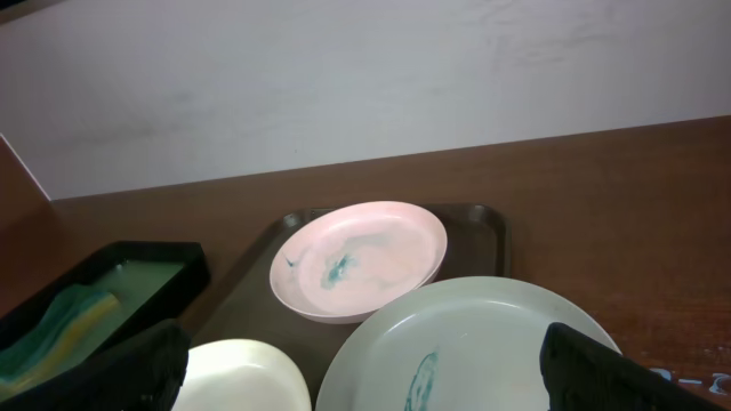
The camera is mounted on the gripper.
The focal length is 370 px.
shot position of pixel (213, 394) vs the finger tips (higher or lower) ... lower
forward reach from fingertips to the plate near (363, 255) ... 28.0 centimeters
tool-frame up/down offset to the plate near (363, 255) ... 15.2 centimeters down
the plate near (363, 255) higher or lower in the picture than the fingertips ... higher
